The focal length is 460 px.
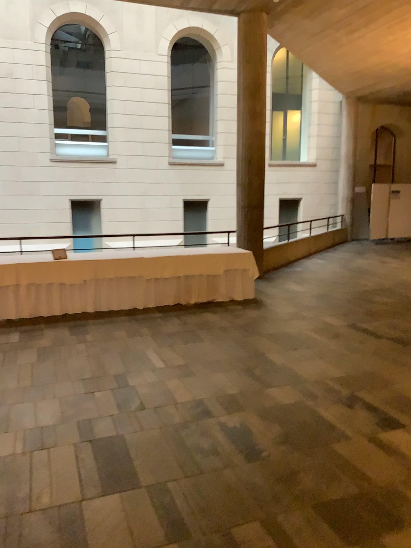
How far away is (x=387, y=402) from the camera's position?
3.52 m

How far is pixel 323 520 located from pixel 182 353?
2.58 metres

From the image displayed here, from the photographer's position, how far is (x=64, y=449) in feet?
9.35

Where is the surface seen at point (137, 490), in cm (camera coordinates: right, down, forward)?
(-36, 119, 245)

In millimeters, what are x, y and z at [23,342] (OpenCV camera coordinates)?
(-1958, 806, 4941)

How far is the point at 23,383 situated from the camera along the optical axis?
3854 mm

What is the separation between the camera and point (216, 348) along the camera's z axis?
478 cm

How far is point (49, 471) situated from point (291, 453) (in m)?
1.43

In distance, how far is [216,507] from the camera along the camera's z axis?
2318 millimetres

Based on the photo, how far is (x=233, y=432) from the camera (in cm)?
306

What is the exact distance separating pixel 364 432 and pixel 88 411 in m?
1.95

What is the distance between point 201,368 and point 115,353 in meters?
0.96

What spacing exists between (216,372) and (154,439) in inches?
48.8

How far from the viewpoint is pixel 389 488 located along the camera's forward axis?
248 cm

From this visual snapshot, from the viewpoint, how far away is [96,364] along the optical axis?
4.31 m

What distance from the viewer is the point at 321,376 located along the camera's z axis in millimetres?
4031

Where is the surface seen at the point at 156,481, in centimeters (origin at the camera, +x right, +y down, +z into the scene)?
(-27, 118, 252)
